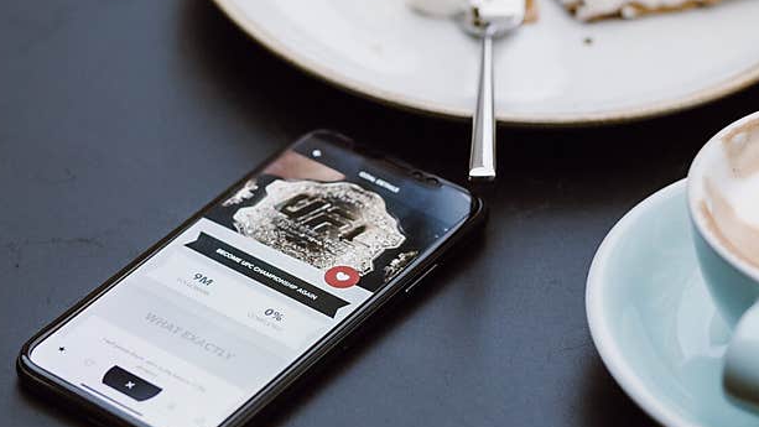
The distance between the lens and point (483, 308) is 639 millimetres.
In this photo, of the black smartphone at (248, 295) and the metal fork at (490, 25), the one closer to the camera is the black smartphone.
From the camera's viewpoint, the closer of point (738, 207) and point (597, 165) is point (738, 207).
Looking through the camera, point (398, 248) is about 638 millimetres away.
